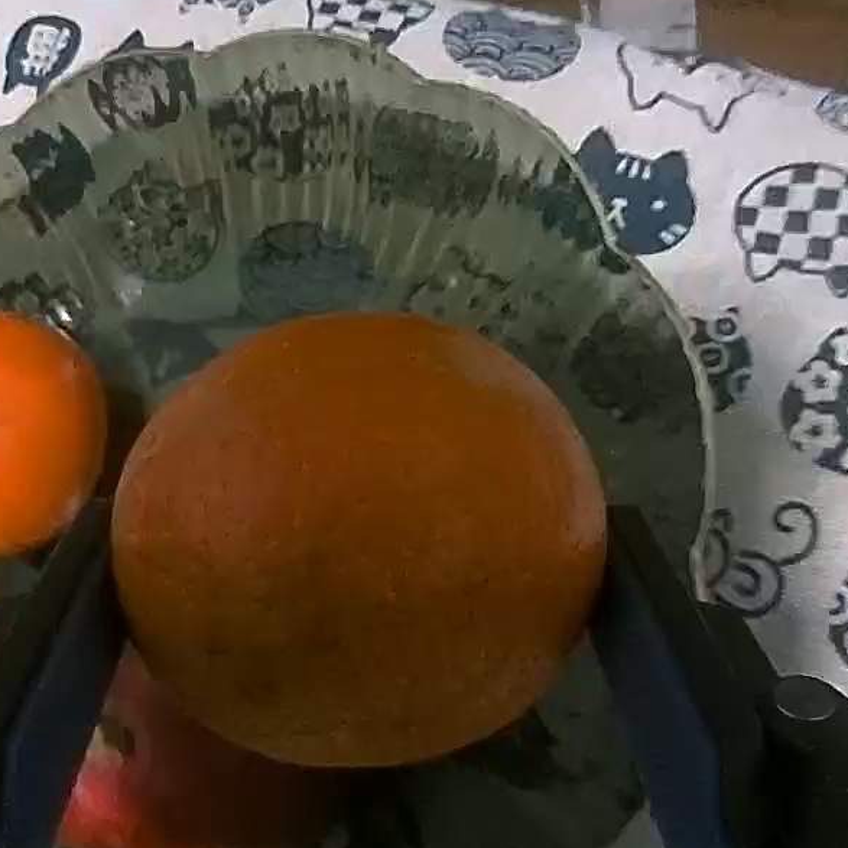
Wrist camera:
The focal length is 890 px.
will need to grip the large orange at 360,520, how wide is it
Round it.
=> ~6 cm
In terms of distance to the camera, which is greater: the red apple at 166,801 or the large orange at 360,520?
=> the red apple
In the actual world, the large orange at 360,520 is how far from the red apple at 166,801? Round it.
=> ~9 cm
